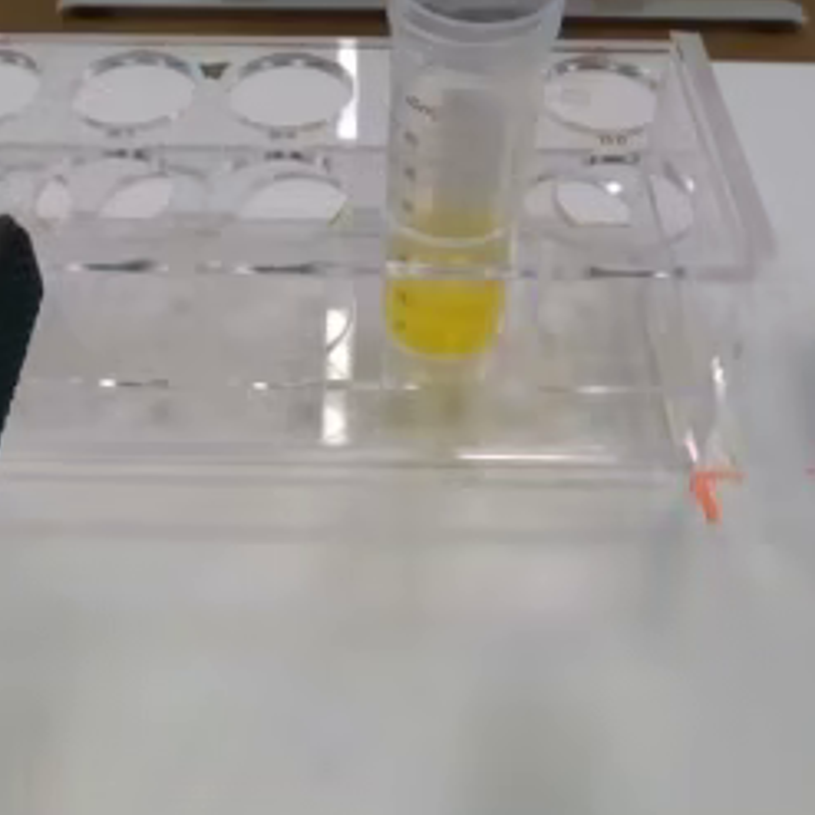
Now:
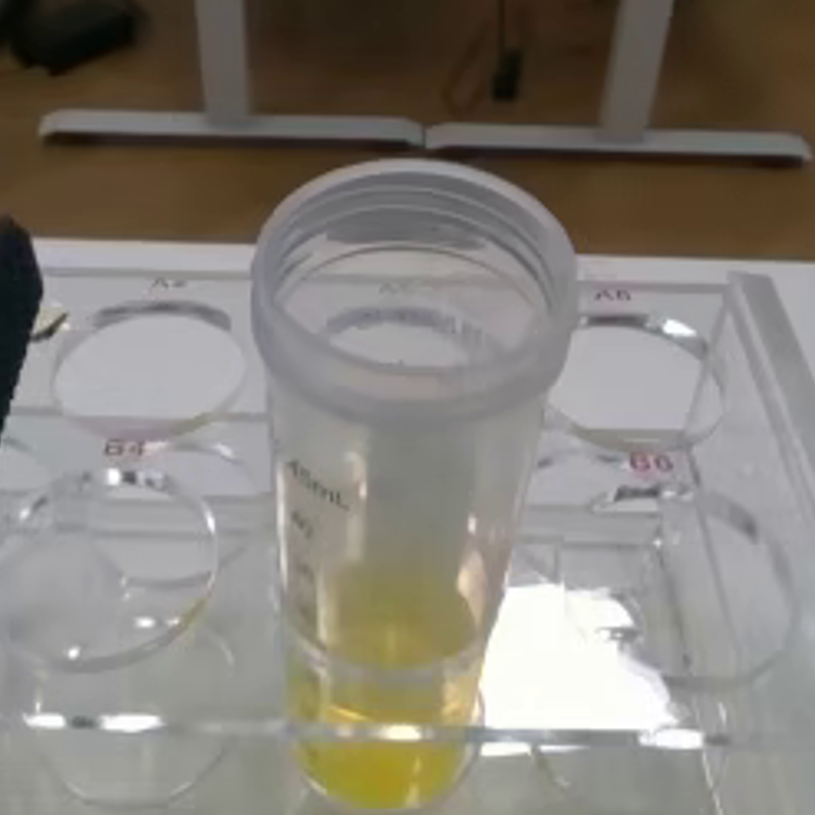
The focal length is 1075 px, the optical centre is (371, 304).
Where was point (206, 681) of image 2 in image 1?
[319, 310]
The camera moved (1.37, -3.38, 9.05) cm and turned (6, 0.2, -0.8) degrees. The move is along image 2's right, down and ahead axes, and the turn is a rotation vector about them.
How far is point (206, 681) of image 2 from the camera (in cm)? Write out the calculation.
In image 1: (319, 310)
Lens distortion: small
Without the rotation = (319, 310) rotated by (-6, -0.2, 0.8) degrees = (314, 422)
Shift in y = 422 - 681 = -259 px
Pixels from centre = 422 - 304 = 118 px
Depth = (focal length * move down - pixels from centre * move ahead) / shift = (1075 * (-3.38) - 118 * 9.05) / (-259) = (-3633.5 - 1067.9) / (-259) = -4701.4 / (-259) = 18.2 cm
